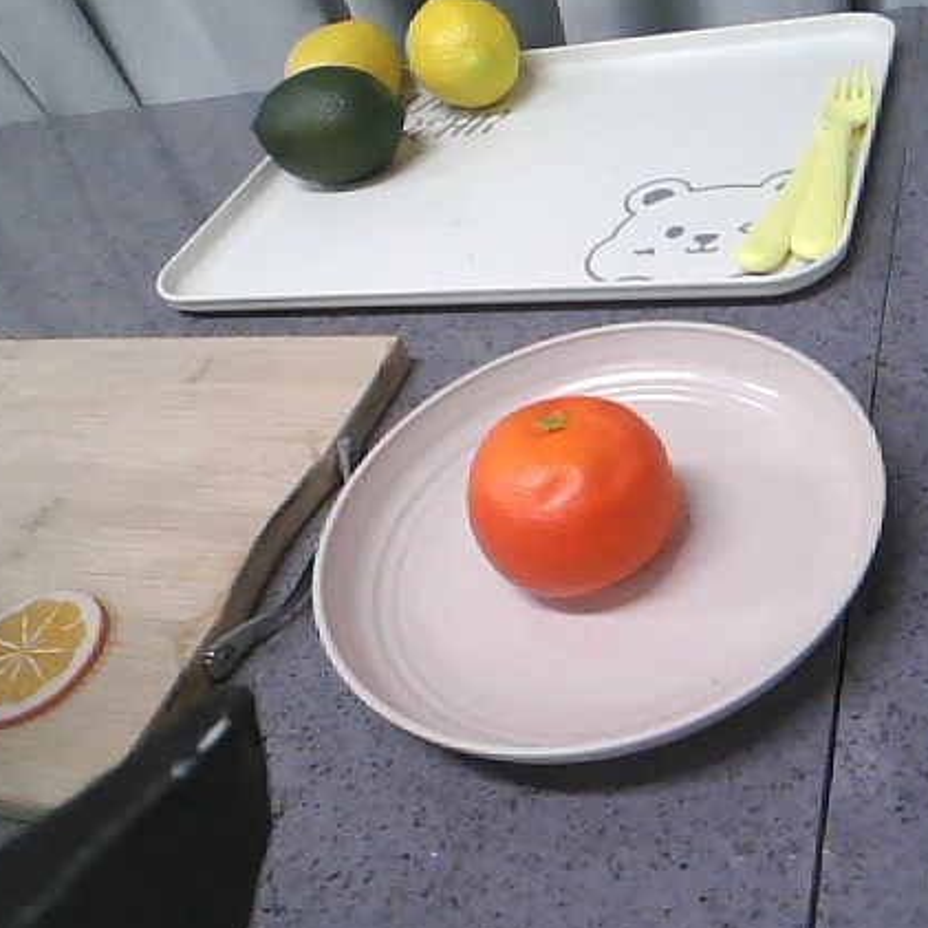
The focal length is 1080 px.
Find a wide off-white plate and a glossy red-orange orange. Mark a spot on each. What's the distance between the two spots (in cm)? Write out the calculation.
Wide off-white plate: pixel (492, 671), depth ≈ 35.5 cm
Glossy red-orange orange: pixel (574, 488), depth ≈ 33.2 cm
Gap across the image ≈ 6.7 cm
Depth gap = 35.5 - 33.2 = 2.3 cm
Total distance = sqrt(gap across the image^2 + depth gap^2) = sqrt(6.7^2 + 2.3^2) = 7.1 cm
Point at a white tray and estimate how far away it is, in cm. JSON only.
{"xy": [629, 146], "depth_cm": 60.2}
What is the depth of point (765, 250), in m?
0.479
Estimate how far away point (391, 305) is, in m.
0.539
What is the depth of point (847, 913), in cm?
27.1
